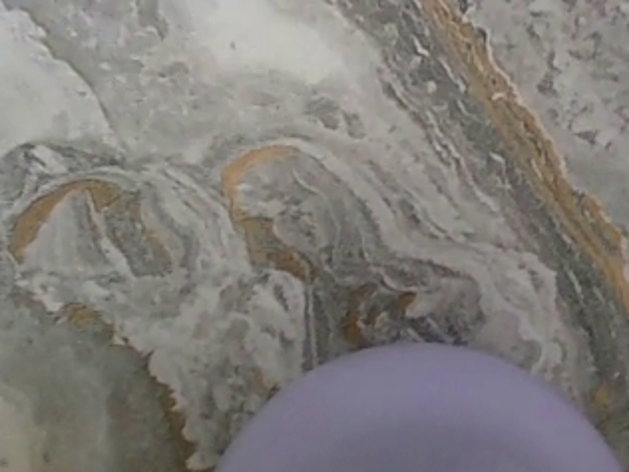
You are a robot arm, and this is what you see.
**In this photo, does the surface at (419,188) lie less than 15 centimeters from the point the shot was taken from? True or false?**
True

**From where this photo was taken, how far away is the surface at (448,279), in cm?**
Roughly 9.7 centimeters

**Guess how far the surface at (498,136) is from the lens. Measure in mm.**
Roughly 97 millimeters

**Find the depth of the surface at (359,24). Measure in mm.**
Roughly 99 millimeters

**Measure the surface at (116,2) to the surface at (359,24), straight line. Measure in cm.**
Roughly 3.1 centimeters

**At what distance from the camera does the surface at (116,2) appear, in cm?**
Roughly 10.1 centimeters

